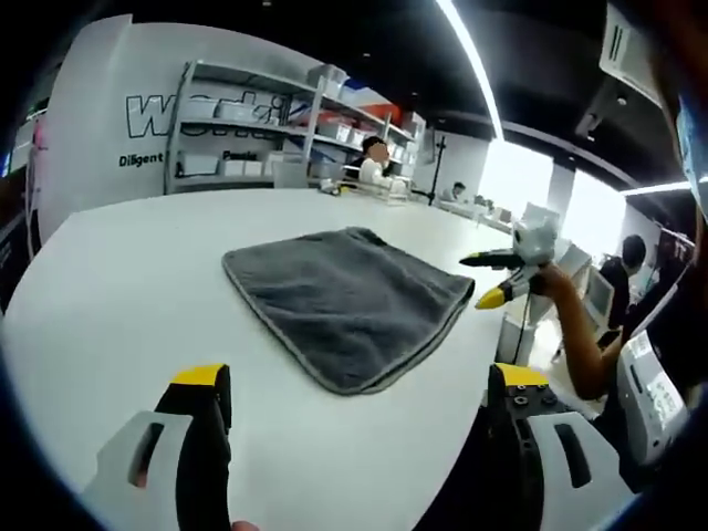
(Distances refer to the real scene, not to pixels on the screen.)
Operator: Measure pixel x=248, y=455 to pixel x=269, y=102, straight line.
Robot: 3.55 m
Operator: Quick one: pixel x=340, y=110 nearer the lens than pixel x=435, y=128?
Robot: yes
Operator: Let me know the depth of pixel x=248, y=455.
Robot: 0.09 m
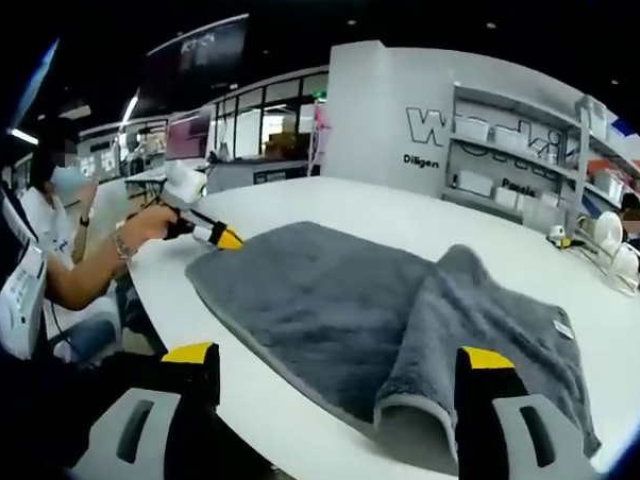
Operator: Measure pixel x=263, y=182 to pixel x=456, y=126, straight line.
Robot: 2.35 m
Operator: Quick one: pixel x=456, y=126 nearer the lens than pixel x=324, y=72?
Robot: yes
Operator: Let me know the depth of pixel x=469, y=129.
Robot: 1.83 m
